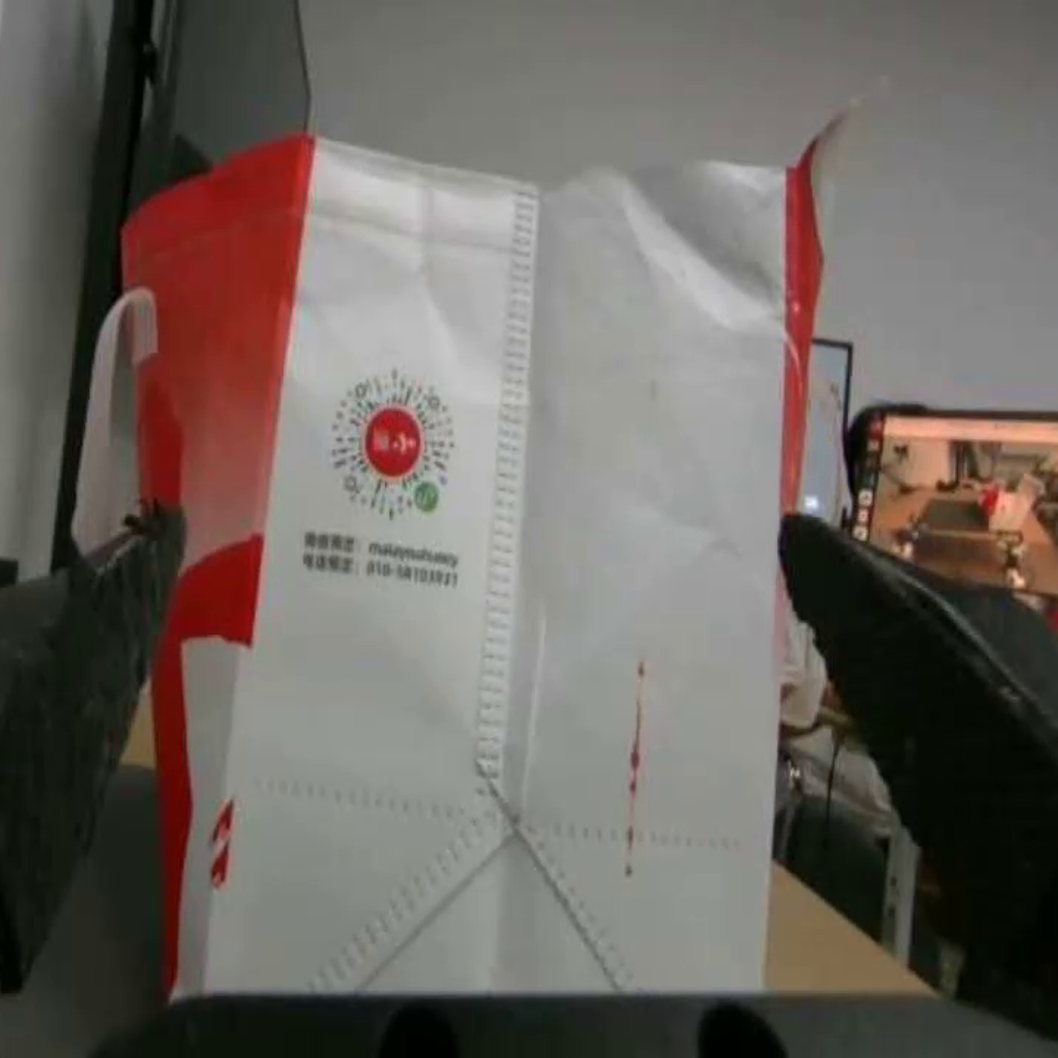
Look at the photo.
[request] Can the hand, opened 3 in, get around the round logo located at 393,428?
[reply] Yes.
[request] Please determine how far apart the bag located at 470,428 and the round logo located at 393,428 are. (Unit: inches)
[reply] 1.2 in.
